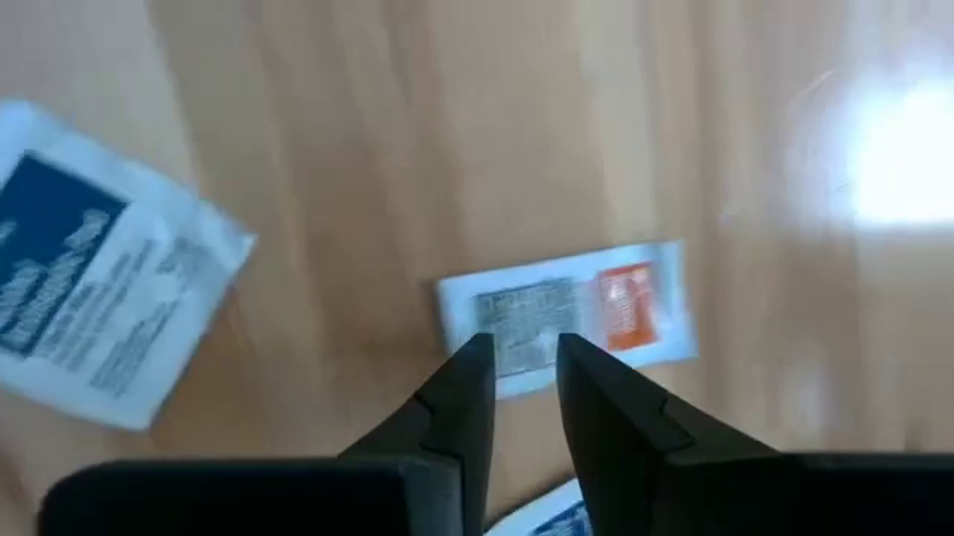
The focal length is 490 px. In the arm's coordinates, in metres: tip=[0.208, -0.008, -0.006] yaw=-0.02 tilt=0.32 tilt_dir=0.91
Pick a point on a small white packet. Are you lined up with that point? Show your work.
Small white packet: at (604, 295)
Going straight down, the gripper lands at: (523, 341)
Error right in the picture ≈ 0.021 m
Error up in the picture ≈ 0.010 m
Picture right, in the arm's axes = (cos(yaw), sin(yaw)) = (cos(-0.02), sin(-0.02)) = (1.000, -0.020)
Picture up, in the arm's axes = (-sin(yaw), cos(yaw)) = (0.020, 1.000)
Move = error right × picture right + error up × picture up = 0.021 × (1.000, -0.020) + 0.010 × (0.020, 1.000) = (0.021, 0.010) m
Goal = tip + move = (0.208, -0.008) + (0.021, 0.010) = (0.229, 0.002) m
Length of the move = √(0.021² + 0.010²) = 0.023 m
Lined up (within 0.02 m)? 0.023 ≥ 0.02, so no
